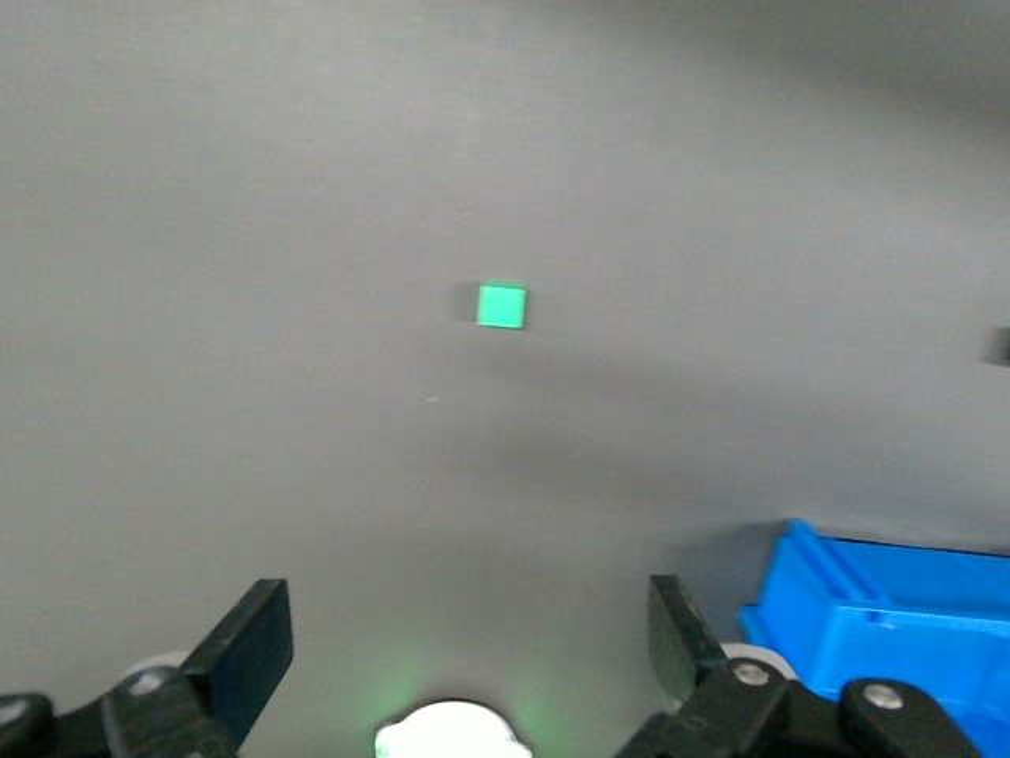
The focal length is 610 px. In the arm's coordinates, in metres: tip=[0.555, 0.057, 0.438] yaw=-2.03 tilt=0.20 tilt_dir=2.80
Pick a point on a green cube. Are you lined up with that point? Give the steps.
Green cube: at (502, 300)
Spot straight below the gripper: (486, 327)
Error right in the image: about 0.015 m
Error up in the image: about 0.024 m
Image right, in the arm's axes = (cos(yaw), sin(yaw)) = (cos(-2.03), sin(-2.03)) = (-0.443, -0.896)
Image up, in the arm's axes = (-sin(yaw), cos(yaw)) = (0.896, -0.443)
Move = error right * image right + error up * image up = 0.015 * (-0.443, -0.896) + 0.024 * (0.896, -0.443) = (0.015, -0.024) m
Target = tip + move = (0.555, 0.057) + (0.015, -0.024) = (0.570, 0.033) m
Distance to move = sqrt(0.015^2 + (-0.024)^2) = 0.028 m
Lined up (within 0.02 m)? 0.028 >= 0.02, so no
